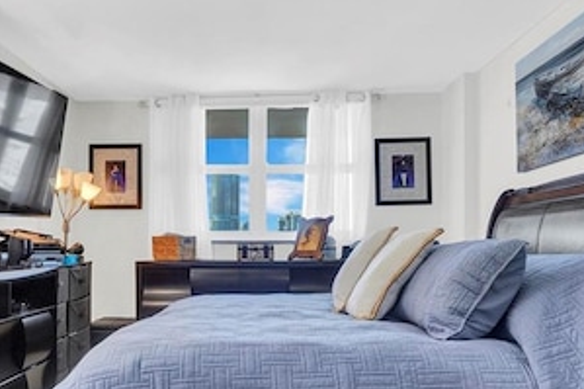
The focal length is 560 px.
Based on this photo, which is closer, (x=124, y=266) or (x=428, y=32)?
(x=428, y=32)

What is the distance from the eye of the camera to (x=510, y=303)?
170cm

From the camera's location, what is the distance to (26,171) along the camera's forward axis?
3535mm

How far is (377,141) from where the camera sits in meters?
4.80

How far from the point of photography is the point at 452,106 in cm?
458

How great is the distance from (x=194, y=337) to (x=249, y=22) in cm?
218

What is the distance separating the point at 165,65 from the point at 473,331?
9.79ft

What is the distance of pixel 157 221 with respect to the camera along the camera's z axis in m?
4.66

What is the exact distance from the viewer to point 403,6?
3129 mm

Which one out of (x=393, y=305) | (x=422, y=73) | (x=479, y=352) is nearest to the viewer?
(x=479, y=352)

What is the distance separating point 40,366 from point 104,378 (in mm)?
1747

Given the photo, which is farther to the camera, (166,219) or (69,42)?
(166,219)

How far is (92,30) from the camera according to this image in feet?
10.7

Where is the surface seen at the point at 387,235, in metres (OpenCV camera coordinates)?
(0.46, 0.21, 2.79)

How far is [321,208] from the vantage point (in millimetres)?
4657

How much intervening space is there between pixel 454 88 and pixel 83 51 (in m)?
2.77

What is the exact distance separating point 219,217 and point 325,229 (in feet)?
3.27

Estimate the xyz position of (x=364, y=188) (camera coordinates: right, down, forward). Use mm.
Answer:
(574, -31, 4661)

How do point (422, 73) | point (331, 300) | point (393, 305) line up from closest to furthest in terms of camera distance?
1. point (393, 305)
2. point (331, 300)
3. point (422, 73)

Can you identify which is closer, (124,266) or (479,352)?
(479,352)

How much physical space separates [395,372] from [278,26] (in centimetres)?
240

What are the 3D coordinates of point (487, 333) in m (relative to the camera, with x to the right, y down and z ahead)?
(0.58, 0.42, 1.68)

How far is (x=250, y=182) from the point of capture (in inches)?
191
